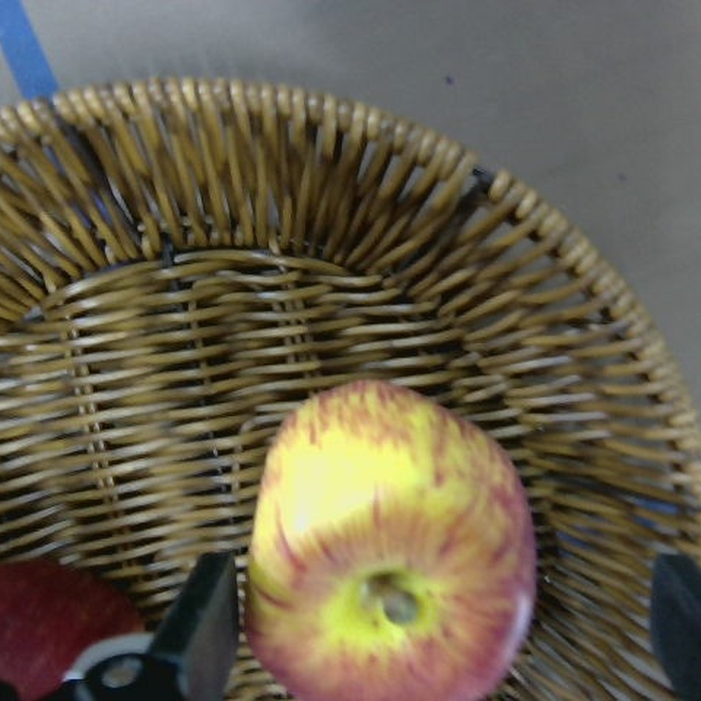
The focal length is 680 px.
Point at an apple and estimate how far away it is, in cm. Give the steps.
Position in the image: (390, 587)
Edges: (251, 540), (533, 540)
Size in pixels = 533 − 251 = 282 px
True size ≈ 6.6 cm
Depth = focal length × true size ÷ size in pixels = 680 × 6.6 ÷ 282 = 15.9 cm
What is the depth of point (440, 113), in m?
0.197
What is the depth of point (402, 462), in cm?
15.1
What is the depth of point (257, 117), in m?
0.161
